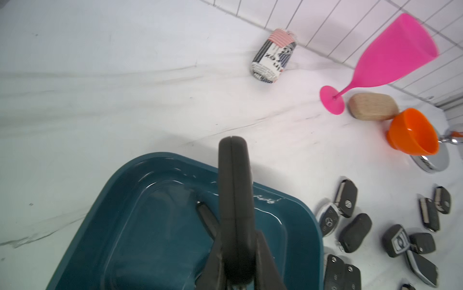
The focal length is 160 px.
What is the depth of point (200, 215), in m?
0.208
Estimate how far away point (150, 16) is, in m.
0.293
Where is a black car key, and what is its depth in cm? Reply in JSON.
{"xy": [352, 235], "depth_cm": 27.3}
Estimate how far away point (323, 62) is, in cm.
42.9
